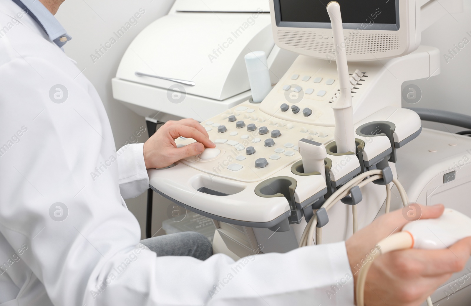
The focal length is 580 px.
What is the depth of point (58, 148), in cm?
110.4
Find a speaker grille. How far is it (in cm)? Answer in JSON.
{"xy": [351, 47], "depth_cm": 157.8}
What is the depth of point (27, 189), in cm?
108.6
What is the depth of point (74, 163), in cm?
111.5
